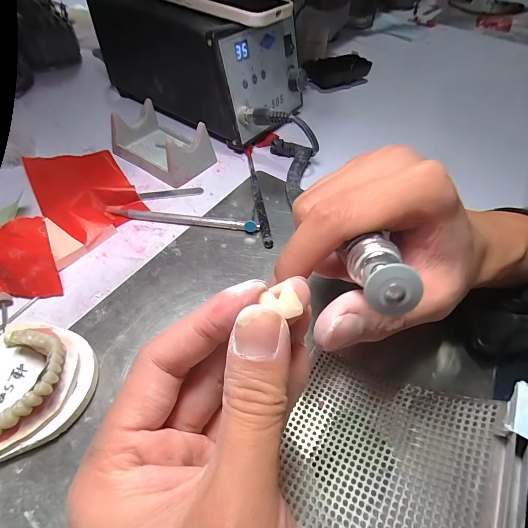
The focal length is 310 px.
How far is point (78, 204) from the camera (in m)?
0.285
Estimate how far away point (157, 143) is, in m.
0.308
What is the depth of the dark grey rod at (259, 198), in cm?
30.9
